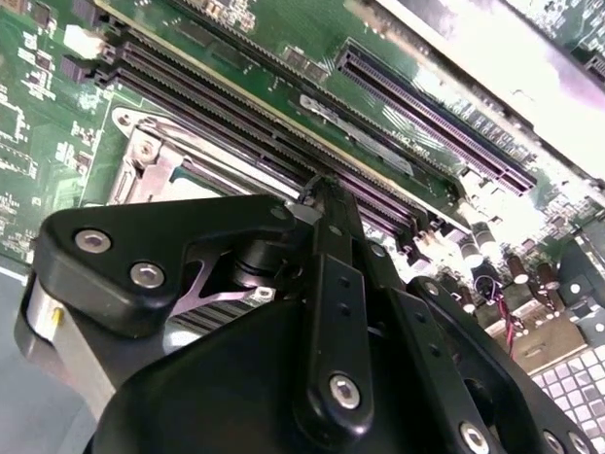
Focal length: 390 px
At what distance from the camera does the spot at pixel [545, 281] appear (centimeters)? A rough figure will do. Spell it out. Eighteen centimetres
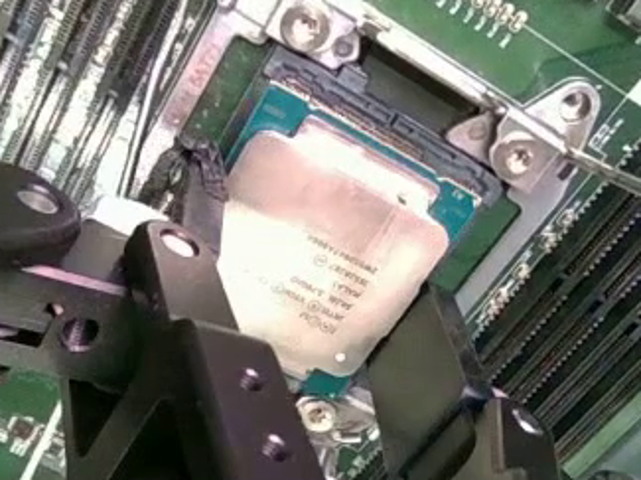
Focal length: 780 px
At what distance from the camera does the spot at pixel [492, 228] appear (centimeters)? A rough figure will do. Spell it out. Sixteen centimetres
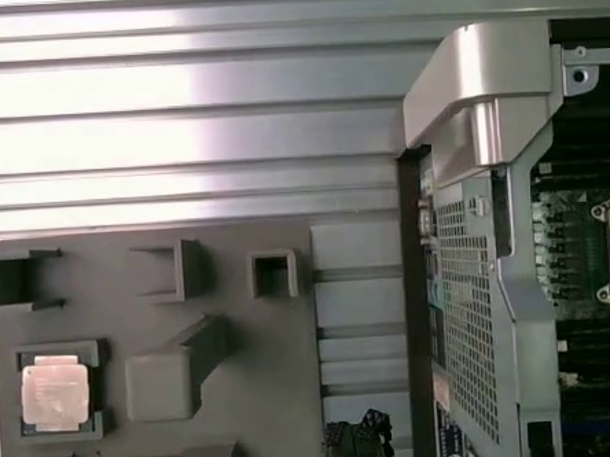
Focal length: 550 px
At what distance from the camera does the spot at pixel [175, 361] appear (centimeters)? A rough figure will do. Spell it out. Twenty-three centimetres
